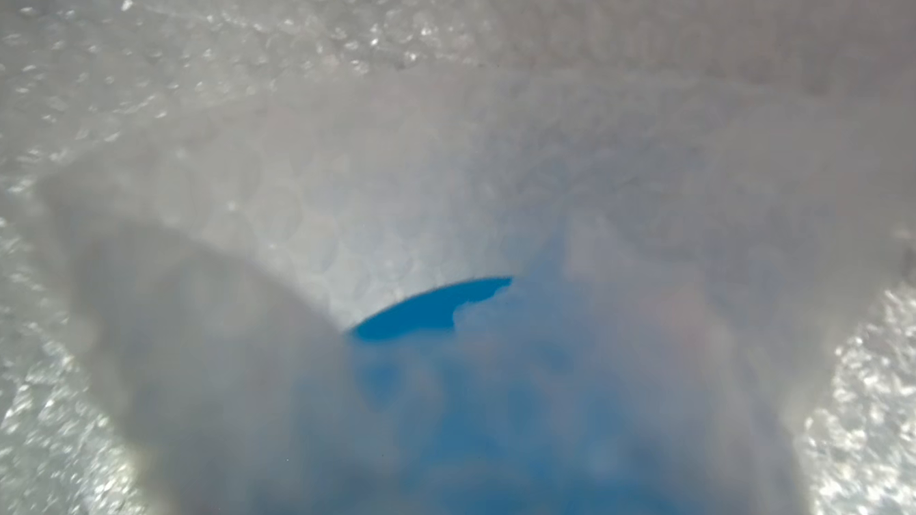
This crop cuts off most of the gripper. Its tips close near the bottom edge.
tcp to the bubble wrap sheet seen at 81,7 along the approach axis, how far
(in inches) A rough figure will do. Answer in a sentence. The approach-axis offset between the TCP and the bubble wrap sheet seen at 81,7 is 5 inches.
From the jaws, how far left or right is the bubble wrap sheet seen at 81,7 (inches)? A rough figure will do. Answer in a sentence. The lateral offset of the bubble wrap sheet seen at 81,7 from the gripper fingertips is 7 inches to the left.
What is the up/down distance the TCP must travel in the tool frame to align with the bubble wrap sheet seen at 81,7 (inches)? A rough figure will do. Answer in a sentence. To bring the jaws onto the bubble wrap sheet seen at 81,7 vertically in the wrist view, the gripper should travel 3 inches up.
